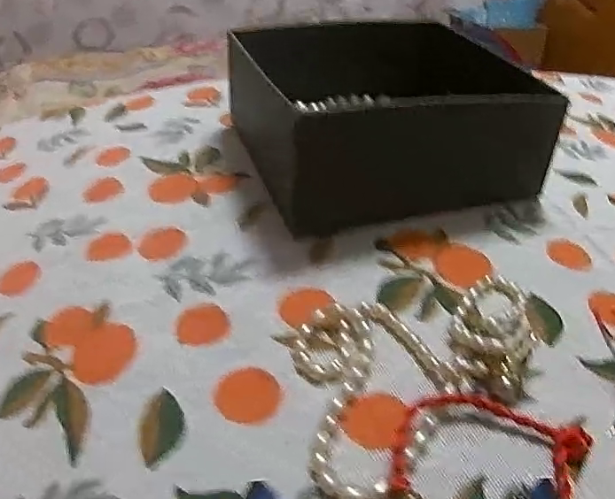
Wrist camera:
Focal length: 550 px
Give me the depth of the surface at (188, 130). It's 30.9 cm away.
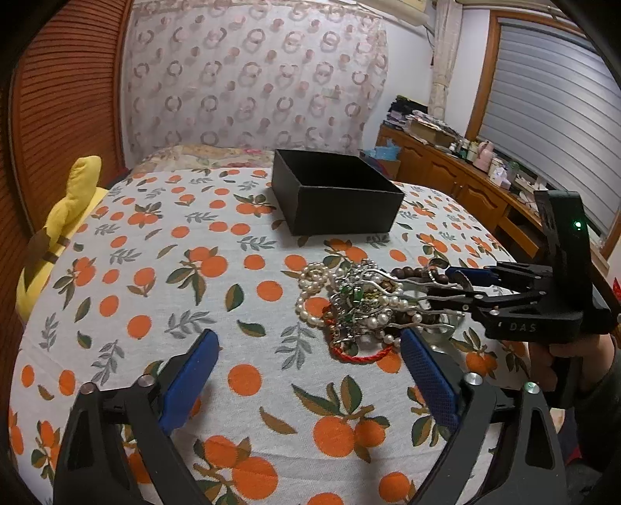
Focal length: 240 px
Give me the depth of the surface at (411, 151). It's 169.8 cm away.
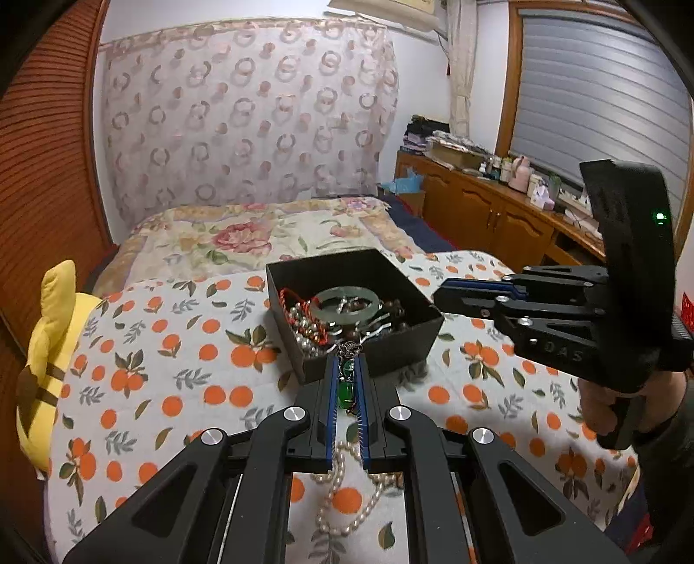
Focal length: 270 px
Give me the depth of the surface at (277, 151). It's 174.6 cm away.
